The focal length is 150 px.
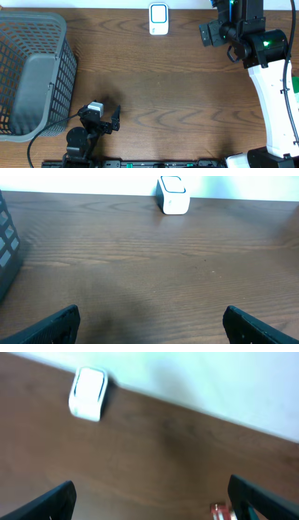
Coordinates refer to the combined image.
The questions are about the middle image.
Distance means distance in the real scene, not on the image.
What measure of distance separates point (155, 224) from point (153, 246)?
10.3 centimetres

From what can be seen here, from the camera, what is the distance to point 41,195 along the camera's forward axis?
0.476 m

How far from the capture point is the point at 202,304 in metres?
0.267

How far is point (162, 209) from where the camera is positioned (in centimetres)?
51.6

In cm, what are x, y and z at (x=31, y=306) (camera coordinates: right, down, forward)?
(-17.6, 6.8, 22.3)

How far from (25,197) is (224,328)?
0.616m

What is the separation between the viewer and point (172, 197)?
0.454 metres

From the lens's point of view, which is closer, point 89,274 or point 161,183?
point 89,274

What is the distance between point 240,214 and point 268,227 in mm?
103

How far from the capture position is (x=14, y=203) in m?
0.420

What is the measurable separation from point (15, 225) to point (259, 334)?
1.560ft

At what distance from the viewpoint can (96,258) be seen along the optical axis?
312 millimetres

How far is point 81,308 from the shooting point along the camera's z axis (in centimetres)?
23.1

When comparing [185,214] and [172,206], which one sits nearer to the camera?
[172,206]

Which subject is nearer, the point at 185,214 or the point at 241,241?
the point at 241,241

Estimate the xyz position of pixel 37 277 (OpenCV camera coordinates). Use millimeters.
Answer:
(-195, 29, 259)

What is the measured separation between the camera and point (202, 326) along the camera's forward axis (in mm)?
237
